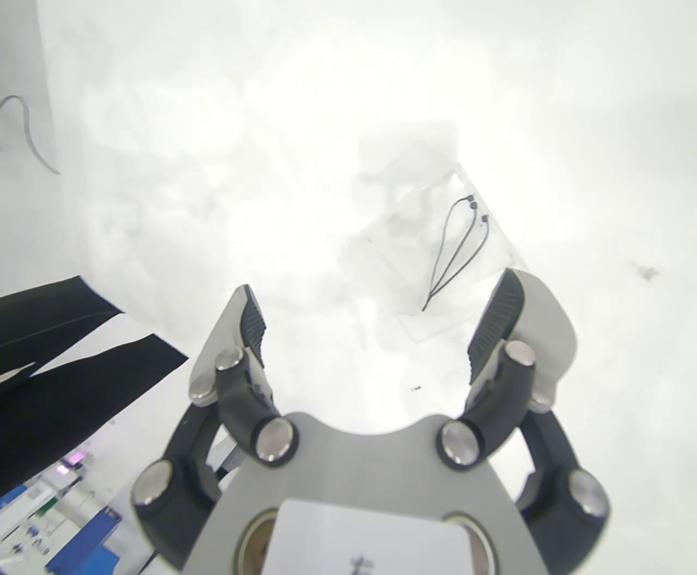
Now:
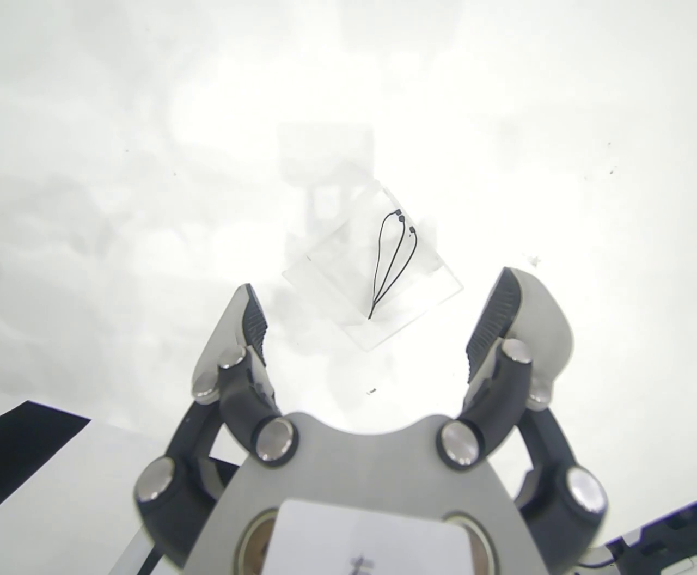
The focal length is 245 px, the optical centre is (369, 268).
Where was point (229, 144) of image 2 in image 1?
[307, 126]
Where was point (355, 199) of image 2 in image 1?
[423, 182]
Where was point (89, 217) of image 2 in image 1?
[196, 193]
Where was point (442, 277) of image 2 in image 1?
hidden
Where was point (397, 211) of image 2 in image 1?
[469, 197]
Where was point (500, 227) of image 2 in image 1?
[603, 219]
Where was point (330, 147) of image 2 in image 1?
[402, 126]
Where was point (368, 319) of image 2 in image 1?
[422, 310]
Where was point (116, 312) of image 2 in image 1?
[209, 275]
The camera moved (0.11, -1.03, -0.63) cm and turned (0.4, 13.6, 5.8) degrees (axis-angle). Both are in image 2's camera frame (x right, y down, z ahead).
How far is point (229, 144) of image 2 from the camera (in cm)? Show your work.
Same point in image 1: (307, 126)
Lens distortion: small
With the camera's turn undone = (307, 126) rotated by (-0.4, -13.6, -5.8) degrees = (224, 125)
Shift in y = 125 - 144 = -19 px
Pixels from centre = 125 - 268 = -143 px
Depth = (focal length * move down - pixels from centre * move ahead) / shift = (245 * (-1.03) - (-143) * (-0.63)) / (-19) = (-252.35 - 90.09) / (-19) = -342.44 / (-19) = 18.0 cm
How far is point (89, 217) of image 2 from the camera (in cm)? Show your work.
Same point in image 1: (196, 193)
Lens distortion: small
With the camera's turn undone = (196, 193) rotated by (-0.4, -13.6, -5.8) degrees = (80, 202)
Shift in y = 202 - 217 = -15 px
Pixels from centre = 202 - 268 = -66 px
Depth = (focal length * move down - pixels from centre * move ahead) / shift = (245 * (-1.03) - (-66) * (-0.63)) / (-15) = (-252.35 - 41.58) / (-15) = -293.93 / (-15) = 19.6 cm
